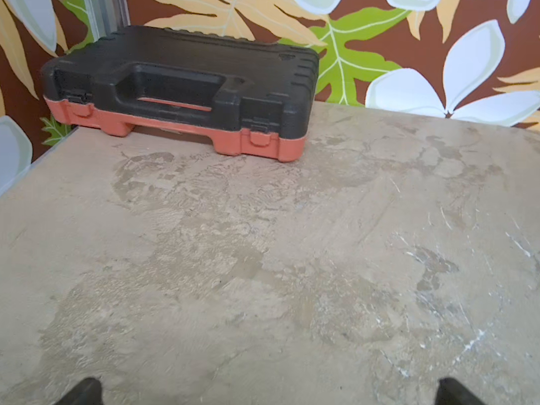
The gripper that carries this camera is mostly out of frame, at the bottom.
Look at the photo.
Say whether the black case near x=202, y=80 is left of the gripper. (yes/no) Yes
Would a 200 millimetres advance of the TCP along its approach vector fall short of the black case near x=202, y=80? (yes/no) Yes
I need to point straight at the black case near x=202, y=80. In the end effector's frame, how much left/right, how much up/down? Left: 66 millimetres, then up: 44 millimetres
